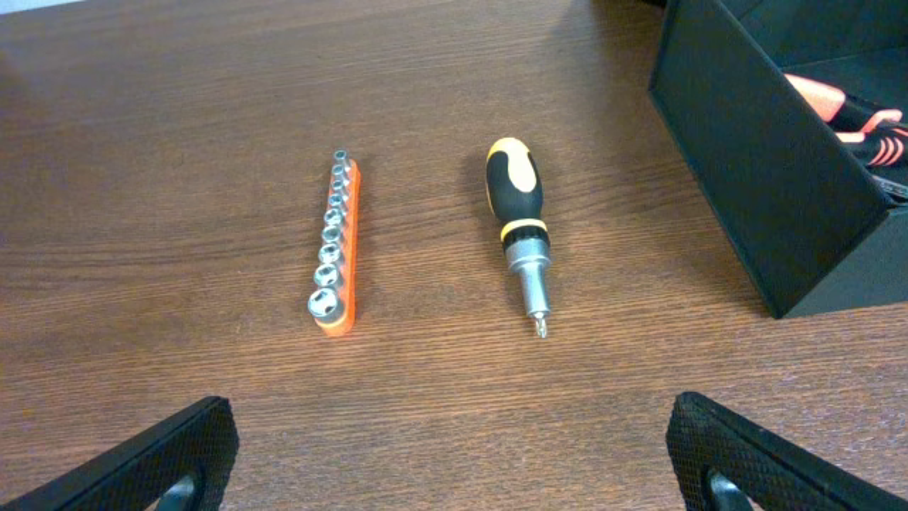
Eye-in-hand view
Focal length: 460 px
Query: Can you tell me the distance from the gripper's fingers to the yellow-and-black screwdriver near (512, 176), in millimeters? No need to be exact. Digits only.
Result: 174
